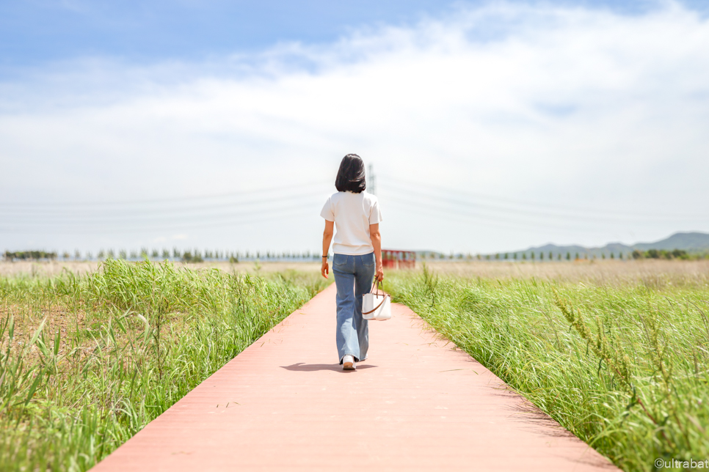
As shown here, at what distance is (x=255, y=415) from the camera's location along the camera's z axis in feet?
10.6

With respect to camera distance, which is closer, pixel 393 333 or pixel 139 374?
pixel 139 374

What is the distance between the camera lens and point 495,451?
262cm

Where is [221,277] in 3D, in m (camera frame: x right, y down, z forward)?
(-2.37, 0.74, 7.77)

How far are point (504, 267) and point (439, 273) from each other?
1180 cm

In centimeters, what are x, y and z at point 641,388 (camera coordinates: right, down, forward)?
(188, 100, 285)

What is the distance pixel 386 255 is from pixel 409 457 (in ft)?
98.7

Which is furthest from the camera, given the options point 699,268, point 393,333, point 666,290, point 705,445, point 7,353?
point 699,268

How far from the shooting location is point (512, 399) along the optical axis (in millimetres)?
3576

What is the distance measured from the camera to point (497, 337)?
513 centimetres

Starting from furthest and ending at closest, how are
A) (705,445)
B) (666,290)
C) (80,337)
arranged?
(666,290) → (80,337) → (705,445)

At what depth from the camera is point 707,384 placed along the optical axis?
9.23ft

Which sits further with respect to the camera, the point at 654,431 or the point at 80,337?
the point at 80,337

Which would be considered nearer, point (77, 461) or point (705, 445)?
point (705, 445)

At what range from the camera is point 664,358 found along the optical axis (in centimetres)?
346

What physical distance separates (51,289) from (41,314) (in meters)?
1.72

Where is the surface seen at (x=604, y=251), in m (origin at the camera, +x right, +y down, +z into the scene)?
(10.00, 0.63, 17.45)

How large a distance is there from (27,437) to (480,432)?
268 cm

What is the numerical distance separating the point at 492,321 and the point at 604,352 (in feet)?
9.99

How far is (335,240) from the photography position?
4.76m

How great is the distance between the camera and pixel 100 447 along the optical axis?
2656 mm

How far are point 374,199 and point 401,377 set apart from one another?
189 centimetres

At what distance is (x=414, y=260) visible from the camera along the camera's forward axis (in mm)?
32781
